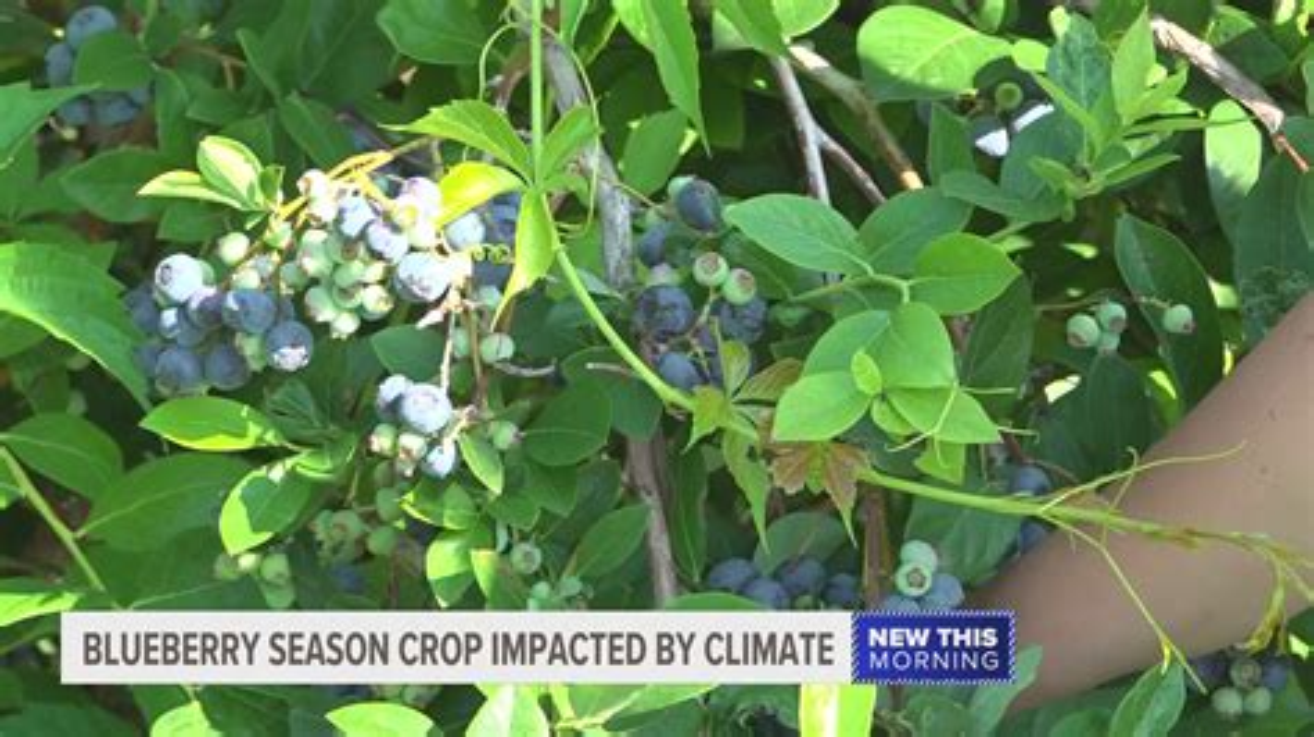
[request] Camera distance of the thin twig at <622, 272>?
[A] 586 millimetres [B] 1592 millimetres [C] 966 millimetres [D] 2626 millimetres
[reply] [C] 966 millimetres
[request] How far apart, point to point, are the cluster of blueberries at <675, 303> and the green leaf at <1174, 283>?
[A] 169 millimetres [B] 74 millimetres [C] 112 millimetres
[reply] [A] 169 millimetres
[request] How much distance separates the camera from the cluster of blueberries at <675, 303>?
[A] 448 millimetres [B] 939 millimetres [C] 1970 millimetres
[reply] [B] 939 millimetres
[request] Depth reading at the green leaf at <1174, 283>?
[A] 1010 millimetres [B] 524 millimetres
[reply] [A] 1010 millimetres
